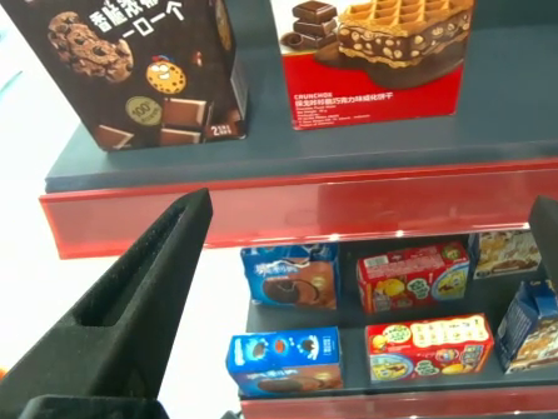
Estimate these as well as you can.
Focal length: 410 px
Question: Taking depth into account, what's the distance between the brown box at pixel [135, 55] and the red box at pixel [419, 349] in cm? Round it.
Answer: About 43 cm, straight-line.

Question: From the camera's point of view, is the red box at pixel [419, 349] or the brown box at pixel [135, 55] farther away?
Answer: The red box is further.

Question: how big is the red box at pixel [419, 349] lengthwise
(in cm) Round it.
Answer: I make the red box at pixel [419, 349] about 15 cm.

